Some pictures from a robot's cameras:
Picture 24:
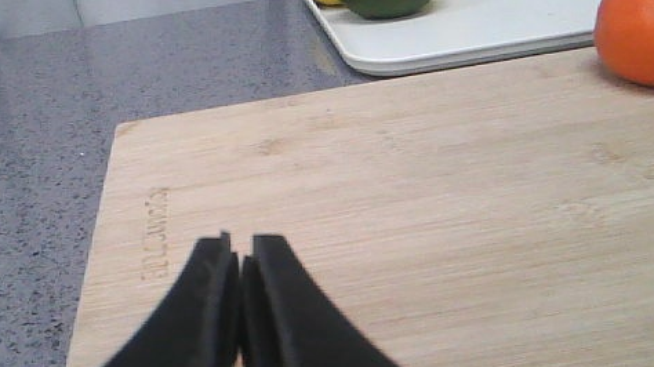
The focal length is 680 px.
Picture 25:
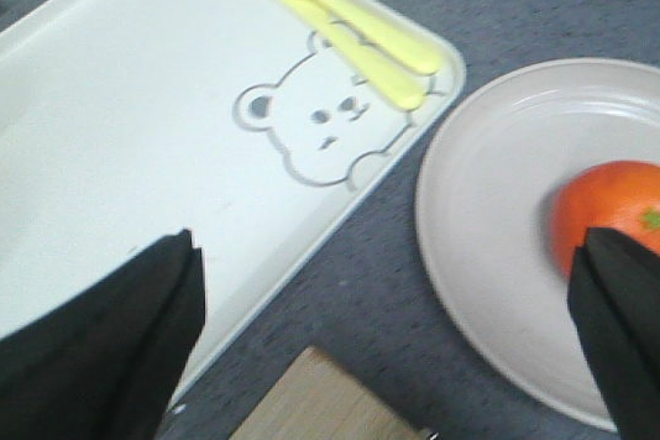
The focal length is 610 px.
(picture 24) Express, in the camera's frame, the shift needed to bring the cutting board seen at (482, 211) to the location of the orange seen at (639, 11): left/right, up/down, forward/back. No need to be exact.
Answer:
Right by 4 inches, then up by 3 inches, then forward by 3 inches.
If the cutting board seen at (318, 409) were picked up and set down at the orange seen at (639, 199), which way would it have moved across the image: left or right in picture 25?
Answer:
Right.
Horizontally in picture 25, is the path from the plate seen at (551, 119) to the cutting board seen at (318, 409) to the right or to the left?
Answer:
Left.
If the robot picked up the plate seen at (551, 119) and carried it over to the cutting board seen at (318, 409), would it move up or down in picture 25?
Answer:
Down.
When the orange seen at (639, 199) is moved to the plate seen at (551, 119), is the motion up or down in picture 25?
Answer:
Up.
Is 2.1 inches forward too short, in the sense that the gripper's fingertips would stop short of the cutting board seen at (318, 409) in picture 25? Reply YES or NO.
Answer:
YES.
